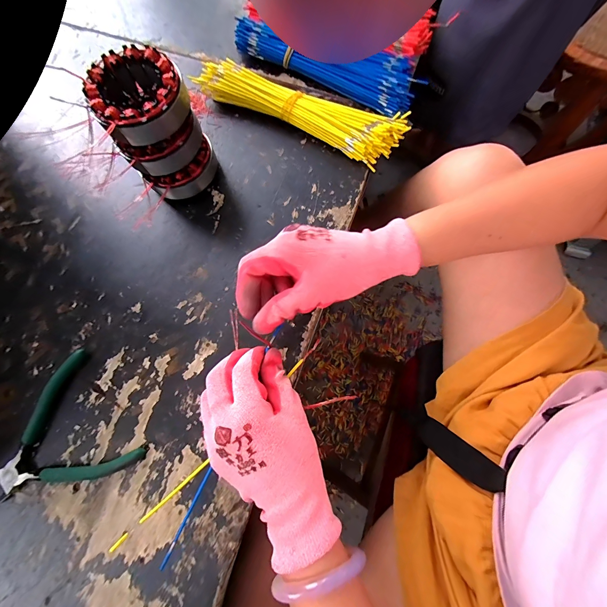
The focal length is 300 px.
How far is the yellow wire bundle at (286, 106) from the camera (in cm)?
37.6
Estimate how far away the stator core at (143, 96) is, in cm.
28.2
